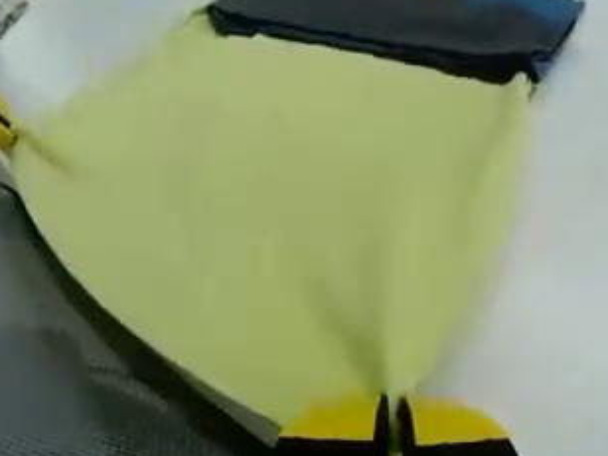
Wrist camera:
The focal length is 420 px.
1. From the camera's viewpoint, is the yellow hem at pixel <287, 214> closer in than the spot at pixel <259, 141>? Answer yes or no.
yes
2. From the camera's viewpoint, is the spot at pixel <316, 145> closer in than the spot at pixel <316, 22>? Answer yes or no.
yes
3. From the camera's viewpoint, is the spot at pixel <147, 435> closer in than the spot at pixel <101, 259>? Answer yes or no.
yes
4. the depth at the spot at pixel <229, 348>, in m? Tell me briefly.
Around 0.178 m.
